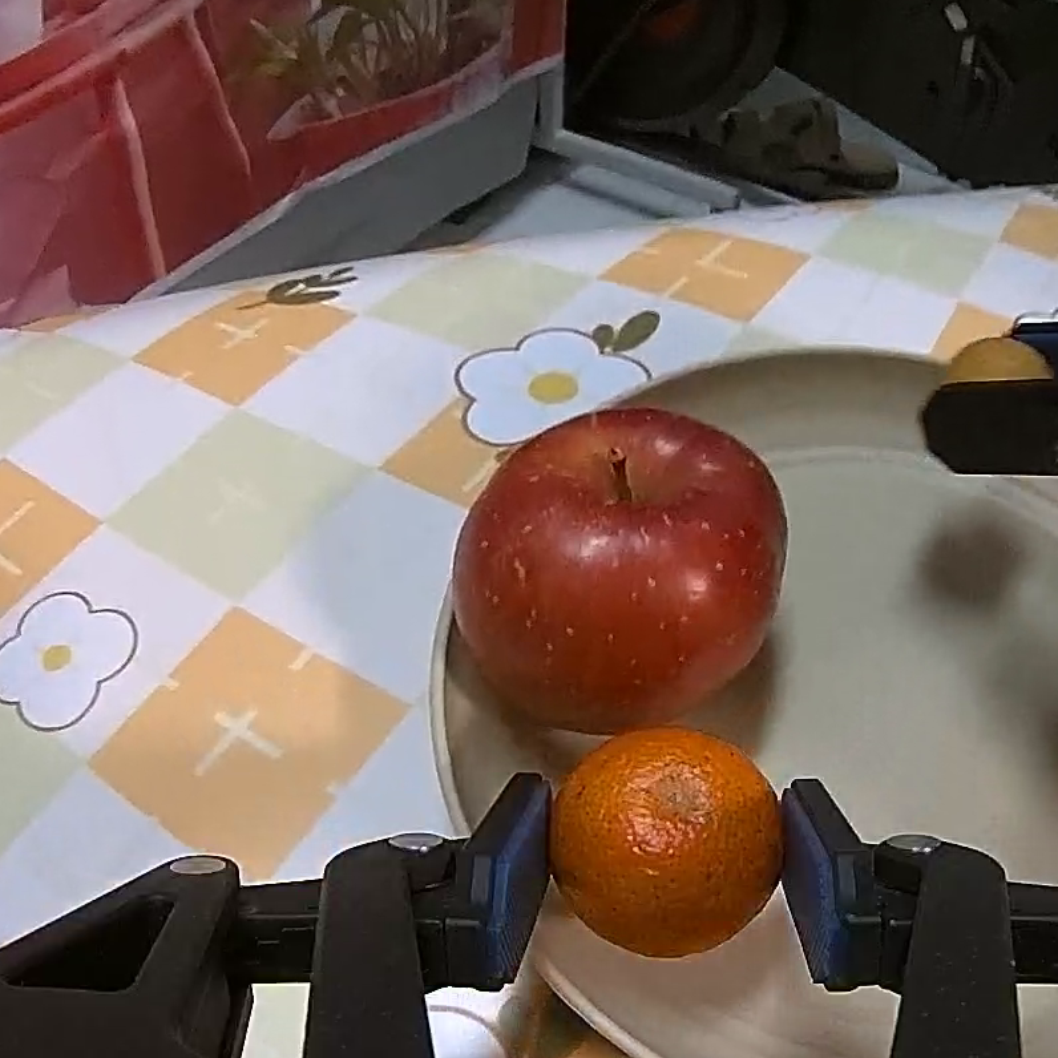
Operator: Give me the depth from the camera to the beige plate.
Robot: Around 8.7 inches.
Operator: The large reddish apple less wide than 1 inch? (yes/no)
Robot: no
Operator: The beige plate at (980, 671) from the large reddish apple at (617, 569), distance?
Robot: Just about 4.0 inches.
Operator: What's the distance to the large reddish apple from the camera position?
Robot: That's 6.6 inches.
